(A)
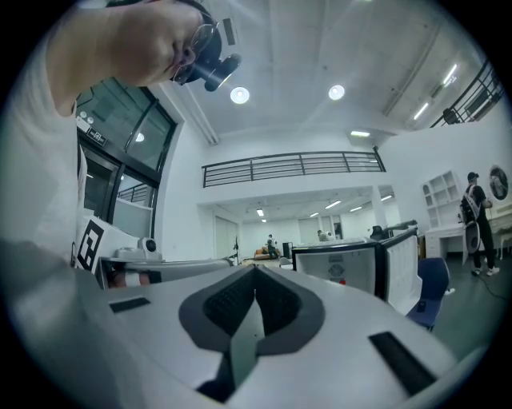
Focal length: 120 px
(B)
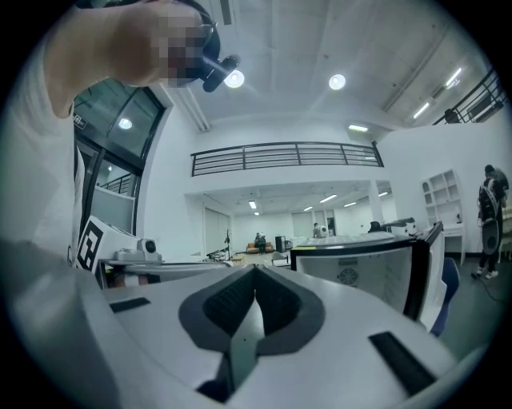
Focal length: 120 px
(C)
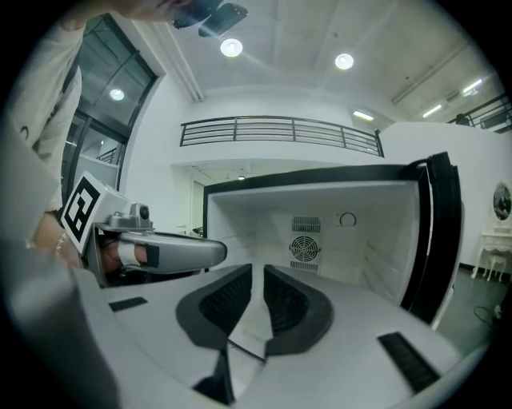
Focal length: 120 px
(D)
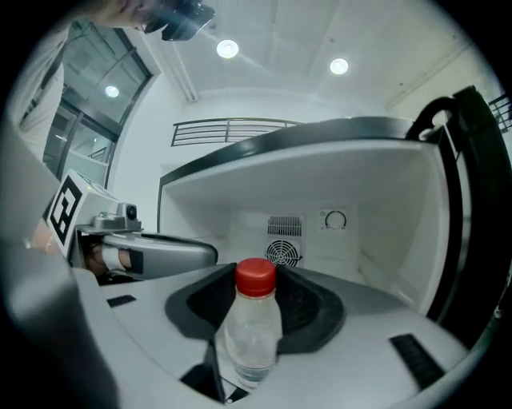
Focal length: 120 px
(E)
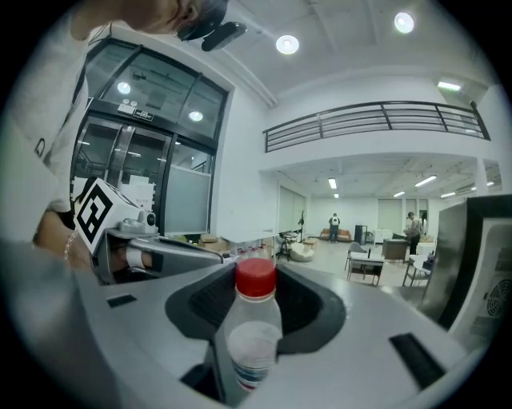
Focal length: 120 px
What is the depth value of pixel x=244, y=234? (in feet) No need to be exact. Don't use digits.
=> Eight feet
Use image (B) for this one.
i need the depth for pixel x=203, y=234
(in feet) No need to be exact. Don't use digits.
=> Thirteen feet
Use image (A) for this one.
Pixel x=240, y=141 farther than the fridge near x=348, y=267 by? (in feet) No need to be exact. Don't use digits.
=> Eleven feet
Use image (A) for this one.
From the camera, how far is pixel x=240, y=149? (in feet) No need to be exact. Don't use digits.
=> Thirteen feet
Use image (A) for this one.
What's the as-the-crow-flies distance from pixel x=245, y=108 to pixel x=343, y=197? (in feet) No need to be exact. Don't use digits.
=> Sixteen feet
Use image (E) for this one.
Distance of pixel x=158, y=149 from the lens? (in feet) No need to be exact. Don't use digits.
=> Five feet
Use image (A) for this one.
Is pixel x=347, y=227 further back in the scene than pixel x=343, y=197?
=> Yes
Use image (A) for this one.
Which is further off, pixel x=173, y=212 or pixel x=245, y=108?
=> Pixel x=245, y=108
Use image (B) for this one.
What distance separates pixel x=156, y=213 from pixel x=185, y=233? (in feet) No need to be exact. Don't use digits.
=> Four feet
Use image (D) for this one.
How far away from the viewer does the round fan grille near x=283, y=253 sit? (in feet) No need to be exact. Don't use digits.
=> One foot
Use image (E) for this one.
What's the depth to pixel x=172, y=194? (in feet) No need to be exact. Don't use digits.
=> Six feet
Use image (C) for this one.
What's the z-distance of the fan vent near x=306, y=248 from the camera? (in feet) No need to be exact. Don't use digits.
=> One foot
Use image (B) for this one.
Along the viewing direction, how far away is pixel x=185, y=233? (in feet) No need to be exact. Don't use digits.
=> Ten feet
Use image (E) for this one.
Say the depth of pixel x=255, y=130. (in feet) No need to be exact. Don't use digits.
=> Ten feet
